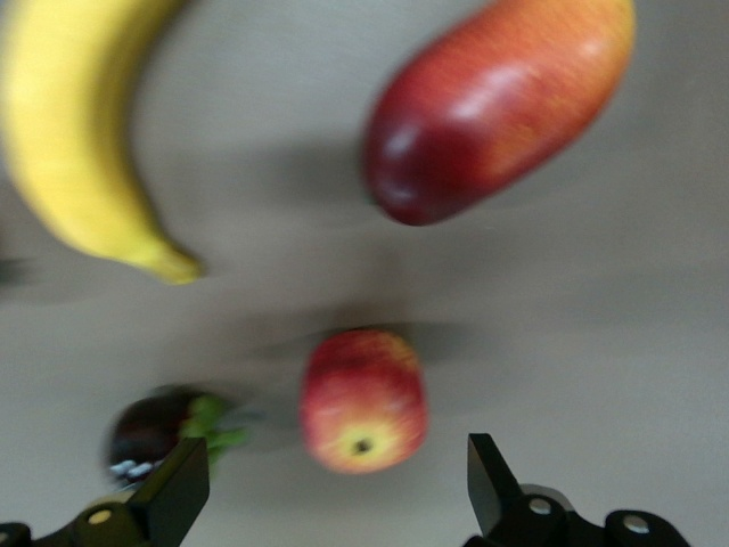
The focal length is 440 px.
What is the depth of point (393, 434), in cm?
21.2
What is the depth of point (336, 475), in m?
0.312
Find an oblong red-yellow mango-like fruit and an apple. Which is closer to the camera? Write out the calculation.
Oblong red-yellow mango-like fruit: pixel (502, 101), depth: about 14.6 cm
Apple: pixel (361, 398), depth: about 21.0 cm
Compare the depths: 14.6 < 21.0
Closer to the camera: oblong red-yellow mango-like fruit
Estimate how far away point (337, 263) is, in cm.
24.0
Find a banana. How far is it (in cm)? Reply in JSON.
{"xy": [67, 137], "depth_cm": 18.1}
